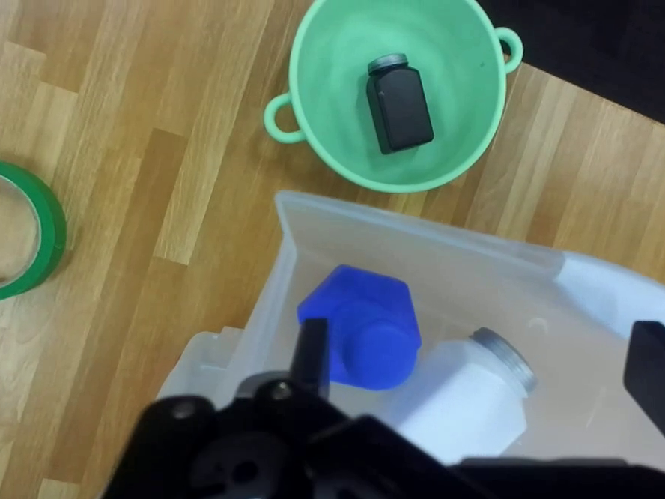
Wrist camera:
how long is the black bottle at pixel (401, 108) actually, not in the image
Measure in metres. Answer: 0.069 m.
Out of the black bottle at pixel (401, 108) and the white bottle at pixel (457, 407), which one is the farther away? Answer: The black bottle is more distant.
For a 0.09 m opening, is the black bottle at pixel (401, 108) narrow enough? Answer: Yes
